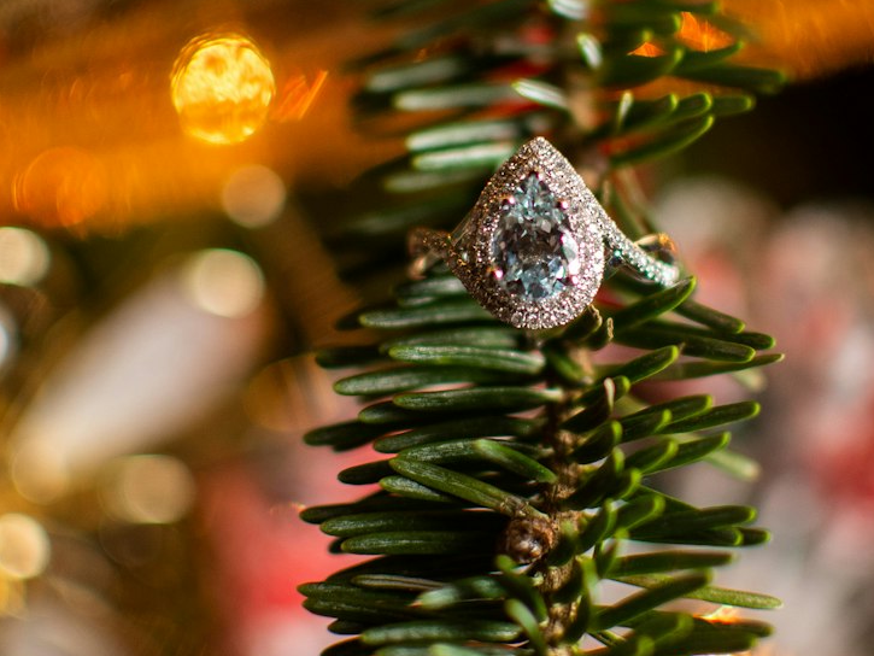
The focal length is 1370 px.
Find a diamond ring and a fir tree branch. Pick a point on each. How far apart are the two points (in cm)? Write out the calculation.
Diamond ring: at (540, 241), depth ≈ 10.0 cm
Fir tree branch: at (486, 388), depth ≈ 10.9 cm
Offset across the image ≈ 1.2 cm
Depth offset = 10.9 - 10.0 = 0.9 cm
Total distance = sqrt(offset across the image^2 + depth offset^2) = sqrt(1.2^2 + 0.9^2) = 1.5 cm
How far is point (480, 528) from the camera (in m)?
0.104
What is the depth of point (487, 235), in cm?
10.2
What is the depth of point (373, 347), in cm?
11.5
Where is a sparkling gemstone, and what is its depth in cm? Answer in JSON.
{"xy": [534, 244], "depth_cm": 10.0}
